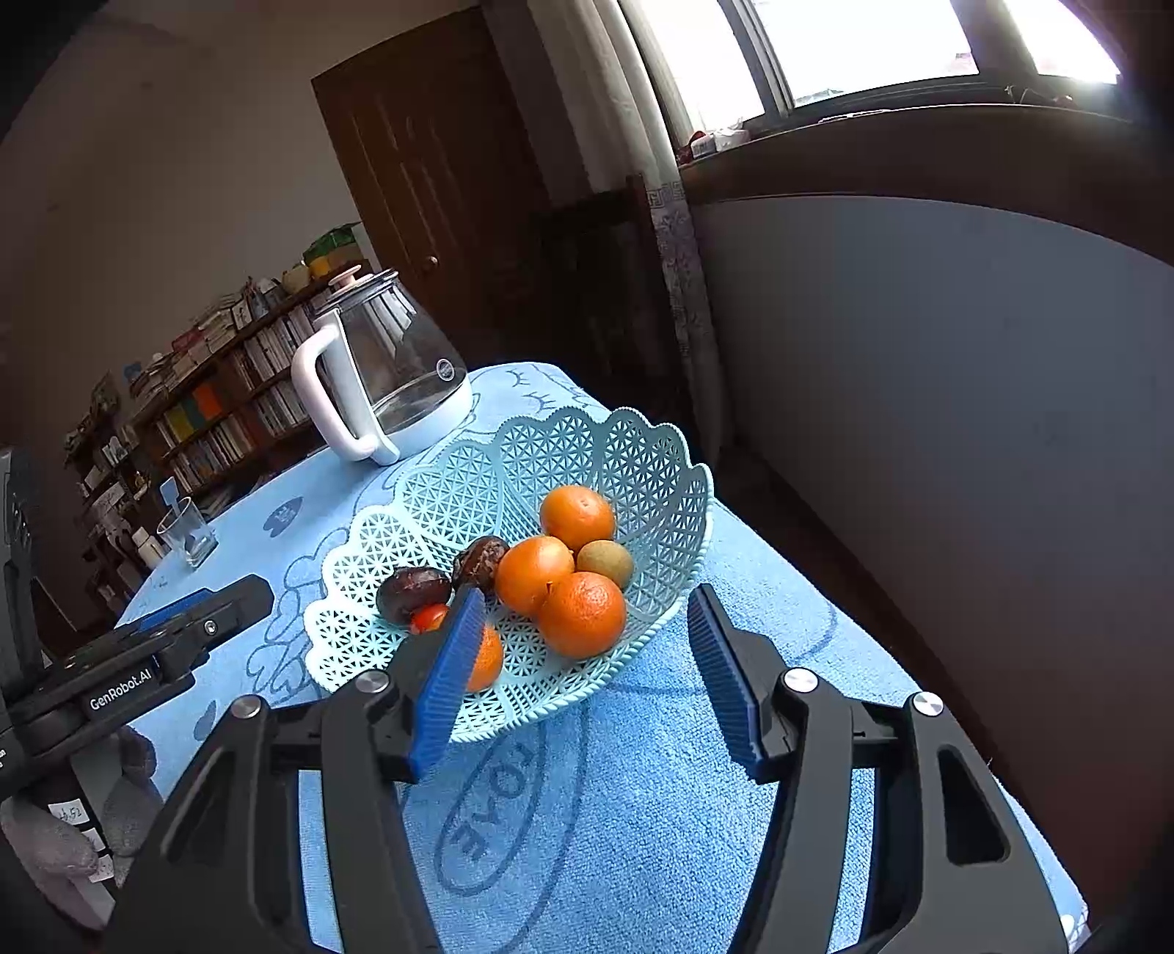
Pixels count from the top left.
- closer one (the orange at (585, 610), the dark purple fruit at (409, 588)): the orange
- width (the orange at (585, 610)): 3.3 cm
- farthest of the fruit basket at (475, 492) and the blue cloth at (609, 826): the fruit basket
